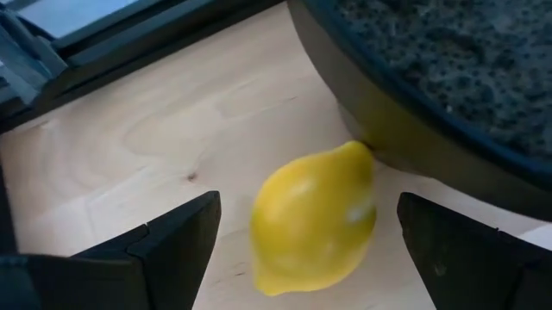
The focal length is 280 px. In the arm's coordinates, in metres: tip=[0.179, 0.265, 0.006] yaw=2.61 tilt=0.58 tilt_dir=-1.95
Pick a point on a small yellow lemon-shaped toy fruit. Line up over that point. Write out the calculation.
Small yellow lemon-shaped toy fruit: at (313, 219)
Spot straight below the gripper: (304, 206)
Gap right in the image ≈ 0.004 m
Gap up in the image ≈ -0.005 m
Image right, in the arm's axes = (cos(yaw), sin(yaw)) = (cos(2.61), sin(2.61)) = (-0.862, 0.507)
Image up, in the arm's axes = (-sin(yaw), cos(yaw)) = (-0.507, -0.862)
Move = gap right × image right + gap up × image up = 0.004 × (-0.862, 0.507) + (-0.005) × (-0.507, -0.862) = (-0.001, 0.006) m
New position = tip + move = (0.179, 0.265) + (-0.001, 0.006) = (0.178, 0.271) m
Length of the move = √((-0.001)² + 0.006²) = 0.006 m
Lined up before moving (within 0.02 m)? 0.006 < 0.02, so yes
